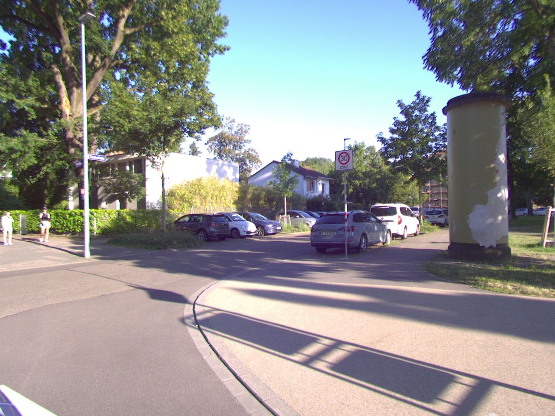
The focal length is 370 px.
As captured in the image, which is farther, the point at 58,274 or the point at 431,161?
the point at 431,161

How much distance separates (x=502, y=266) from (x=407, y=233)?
10.1 m

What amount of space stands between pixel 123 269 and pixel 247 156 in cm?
5270

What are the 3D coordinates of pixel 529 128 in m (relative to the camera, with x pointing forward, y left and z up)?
(12.53, -8.58, 2.63)

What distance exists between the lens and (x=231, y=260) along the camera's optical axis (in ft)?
40.1

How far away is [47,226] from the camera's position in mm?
19165

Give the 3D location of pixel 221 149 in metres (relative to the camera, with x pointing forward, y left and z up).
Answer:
(60.35, 9.01, 9.32)

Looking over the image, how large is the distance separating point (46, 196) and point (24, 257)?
1848 centimetres

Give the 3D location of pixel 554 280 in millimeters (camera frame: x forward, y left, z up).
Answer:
(6377, -4781, -1220)

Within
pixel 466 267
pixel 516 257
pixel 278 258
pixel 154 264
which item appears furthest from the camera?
pixel 278 258

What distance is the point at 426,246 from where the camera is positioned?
1360 centimetres

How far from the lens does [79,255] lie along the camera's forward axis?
14632mm

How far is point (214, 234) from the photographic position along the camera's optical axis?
19.0 metres

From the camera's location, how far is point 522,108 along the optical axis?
41.6 feet

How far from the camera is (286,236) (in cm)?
2400

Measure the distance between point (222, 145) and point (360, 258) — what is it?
53.8 meters

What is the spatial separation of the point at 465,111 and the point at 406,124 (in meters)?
14.2

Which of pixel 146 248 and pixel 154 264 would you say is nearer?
pixel 154 264

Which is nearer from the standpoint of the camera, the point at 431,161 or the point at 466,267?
the point at 466,267

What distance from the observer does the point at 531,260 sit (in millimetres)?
9173

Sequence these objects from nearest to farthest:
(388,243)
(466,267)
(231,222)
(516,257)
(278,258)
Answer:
(466,267), (516,257), (278,258), (388,243), (231,222)

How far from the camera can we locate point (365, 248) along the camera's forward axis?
40.8 feet

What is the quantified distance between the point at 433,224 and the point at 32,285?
2298cm
